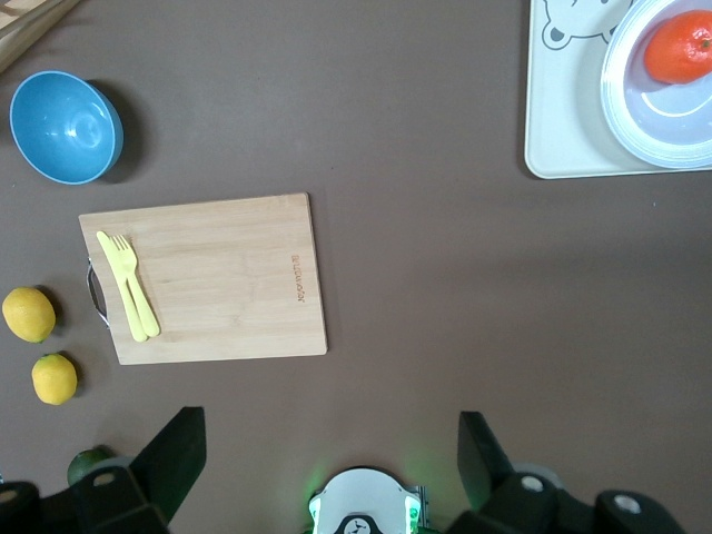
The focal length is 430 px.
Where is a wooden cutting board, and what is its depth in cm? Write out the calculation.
Position in the image: (228, 278)
Endpoints: (104, 293), (316, 273)
Size in pixels = sqrt((316 - 104)^2 + (293 - 273)^2) = 213 px
True size ≈ 32.1 cm
Distance from the camera = focal length * true size / size in pixels = 430 * 32.1 / 213 = 64.8 cm
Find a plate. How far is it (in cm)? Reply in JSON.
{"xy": [659, 119], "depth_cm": 53.7}
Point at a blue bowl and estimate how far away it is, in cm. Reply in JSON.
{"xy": [68, 132], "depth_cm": 57.2}
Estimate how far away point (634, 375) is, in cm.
63.4
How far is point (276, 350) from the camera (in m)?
0.648
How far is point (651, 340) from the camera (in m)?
0.618
